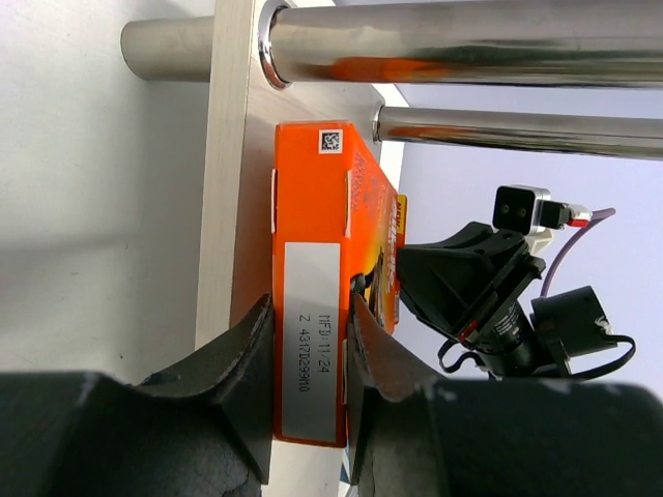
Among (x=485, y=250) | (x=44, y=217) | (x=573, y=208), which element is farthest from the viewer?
(x=573, y=208)

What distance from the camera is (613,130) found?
24.1 centimetres

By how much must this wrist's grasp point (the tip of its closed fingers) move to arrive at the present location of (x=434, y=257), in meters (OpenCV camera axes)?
(0.084, -0.014, 0.158)

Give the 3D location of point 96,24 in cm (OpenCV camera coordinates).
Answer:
(-8.8, -8.6, 15.2)

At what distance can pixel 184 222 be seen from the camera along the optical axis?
0.22 m

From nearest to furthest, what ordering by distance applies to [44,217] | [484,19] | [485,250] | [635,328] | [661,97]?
[484,19] → [44,217] → [485,250] → [661,97] → [635,328]

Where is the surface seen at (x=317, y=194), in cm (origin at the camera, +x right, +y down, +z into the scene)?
(-0.4, -1.8, 12.2)

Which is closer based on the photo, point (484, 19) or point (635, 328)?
point (484, 19)

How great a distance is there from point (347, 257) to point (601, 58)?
0.09m

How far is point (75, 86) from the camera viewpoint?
14.8 centimetres

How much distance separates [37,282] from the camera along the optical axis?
5.77 inches

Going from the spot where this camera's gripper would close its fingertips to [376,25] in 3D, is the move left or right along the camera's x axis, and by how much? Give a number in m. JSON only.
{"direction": "right", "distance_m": 0.020}

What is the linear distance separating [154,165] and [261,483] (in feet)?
0.49

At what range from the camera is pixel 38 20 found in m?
0.13

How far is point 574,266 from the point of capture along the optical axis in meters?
0.71

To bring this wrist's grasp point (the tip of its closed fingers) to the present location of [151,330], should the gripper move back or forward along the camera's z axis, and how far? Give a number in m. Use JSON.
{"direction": "forward", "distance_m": 0.056}

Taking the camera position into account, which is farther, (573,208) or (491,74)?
(573,208)

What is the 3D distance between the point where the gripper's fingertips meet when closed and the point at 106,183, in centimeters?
10.0

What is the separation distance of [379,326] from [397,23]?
9.4 cm

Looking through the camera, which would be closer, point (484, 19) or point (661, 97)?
point (484, 19)

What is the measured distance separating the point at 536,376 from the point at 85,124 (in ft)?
1.28

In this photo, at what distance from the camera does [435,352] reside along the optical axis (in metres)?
0.80

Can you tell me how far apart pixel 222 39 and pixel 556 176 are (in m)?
0.71

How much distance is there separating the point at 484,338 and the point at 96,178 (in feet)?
0.99

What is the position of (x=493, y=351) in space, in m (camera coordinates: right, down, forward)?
(0.147, 0.088, 0.362)

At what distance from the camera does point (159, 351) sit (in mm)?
212

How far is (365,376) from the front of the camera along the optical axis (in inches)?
2.99
